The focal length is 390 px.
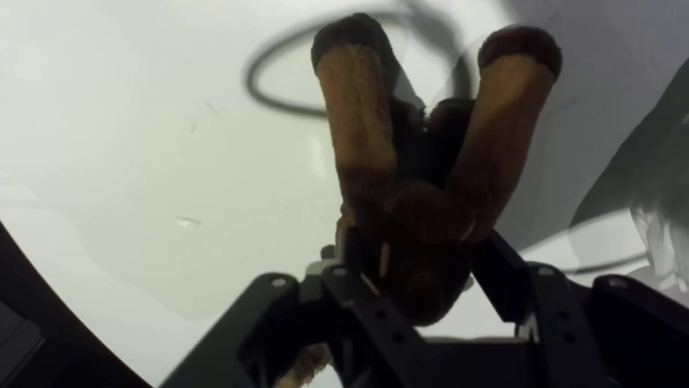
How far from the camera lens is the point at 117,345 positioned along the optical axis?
37.5cm

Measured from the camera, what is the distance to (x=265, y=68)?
193mm

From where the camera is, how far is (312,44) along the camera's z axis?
7.17 inches

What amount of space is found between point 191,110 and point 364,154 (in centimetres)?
11.6

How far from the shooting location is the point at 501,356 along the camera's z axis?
92 millimetres

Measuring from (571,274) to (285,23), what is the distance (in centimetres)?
21.7

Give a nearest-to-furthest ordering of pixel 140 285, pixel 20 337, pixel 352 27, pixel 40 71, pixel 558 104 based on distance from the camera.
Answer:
pixel 352 27, pixel 558 104, pixel 40 71, pixel 140 285, pixel 20 337

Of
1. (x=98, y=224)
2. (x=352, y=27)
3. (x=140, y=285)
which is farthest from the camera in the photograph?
(x=140, y=285)

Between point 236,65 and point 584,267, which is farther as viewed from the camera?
point 584,267

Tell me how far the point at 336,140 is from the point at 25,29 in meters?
0.18

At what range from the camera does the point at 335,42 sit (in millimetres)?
156

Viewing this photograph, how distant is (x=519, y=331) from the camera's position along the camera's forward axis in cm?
11.9

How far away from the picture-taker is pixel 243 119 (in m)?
0.21

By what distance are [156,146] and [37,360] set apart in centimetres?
231.0

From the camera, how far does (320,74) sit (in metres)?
0.16

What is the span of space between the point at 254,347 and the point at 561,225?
0.19 meters

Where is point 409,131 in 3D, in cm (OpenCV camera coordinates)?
(2.9, -2.9, 17.6)

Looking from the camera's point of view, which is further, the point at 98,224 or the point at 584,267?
the point at 98,224

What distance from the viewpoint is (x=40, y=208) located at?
28.0cm

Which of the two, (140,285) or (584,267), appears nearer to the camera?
(584,267)

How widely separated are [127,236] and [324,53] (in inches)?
8.38

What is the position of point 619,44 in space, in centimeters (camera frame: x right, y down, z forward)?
(11.5, -6.4, 16.6)

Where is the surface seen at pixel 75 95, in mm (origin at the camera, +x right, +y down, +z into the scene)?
(-150, -56, 219)
